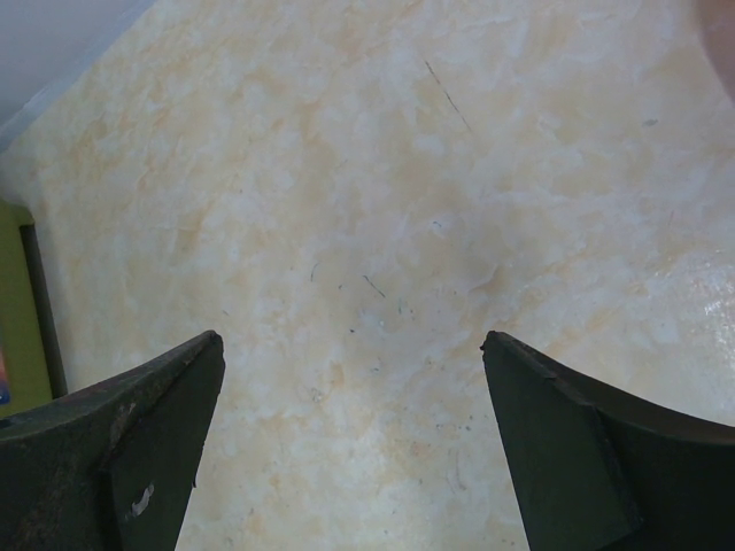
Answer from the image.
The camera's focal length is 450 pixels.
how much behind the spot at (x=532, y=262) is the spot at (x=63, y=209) 24.8 centimeters.
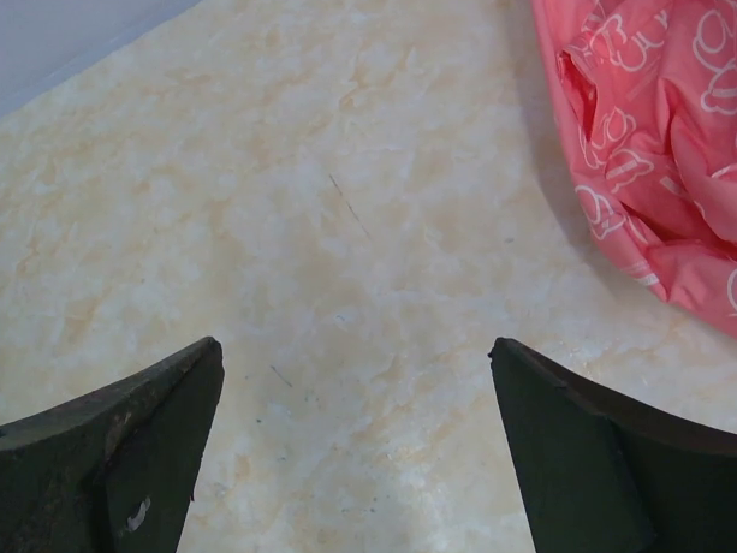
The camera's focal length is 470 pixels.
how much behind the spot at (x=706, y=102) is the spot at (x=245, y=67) 16.8 centimeters.
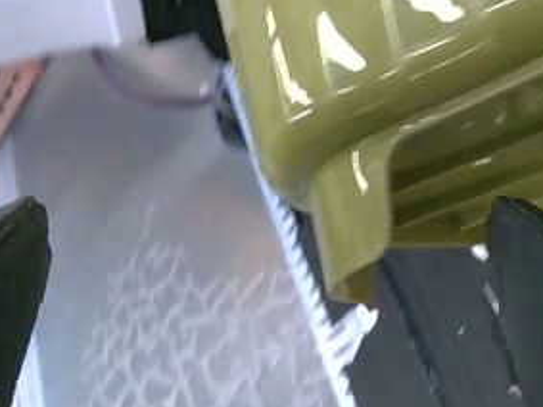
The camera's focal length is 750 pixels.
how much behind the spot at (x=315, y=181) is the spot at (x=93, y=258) 51.8 centimeters.
